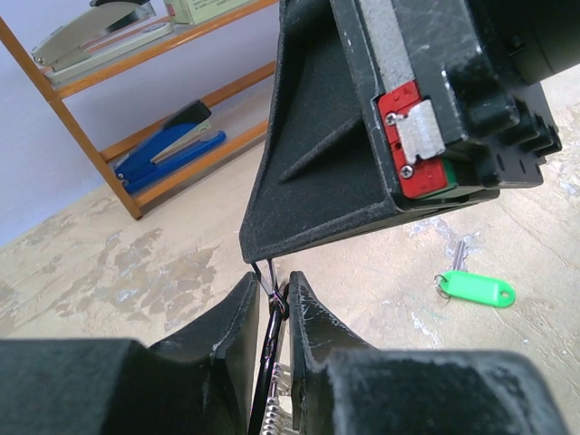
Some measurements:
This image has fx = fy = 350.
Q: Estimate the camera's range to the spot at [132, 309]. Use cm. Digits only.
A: 31.9
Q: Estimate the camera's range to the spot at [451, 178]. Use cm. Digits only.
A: 6.0
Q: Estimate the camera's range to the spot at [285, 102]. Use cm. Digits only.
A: 10.9
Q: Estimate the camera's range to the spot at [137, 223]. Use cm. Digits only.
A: 41.8
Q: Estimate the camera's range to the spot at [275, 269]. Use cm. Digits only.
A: 30.7
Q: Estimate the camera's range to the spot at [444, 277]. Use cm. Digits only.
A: 26.1
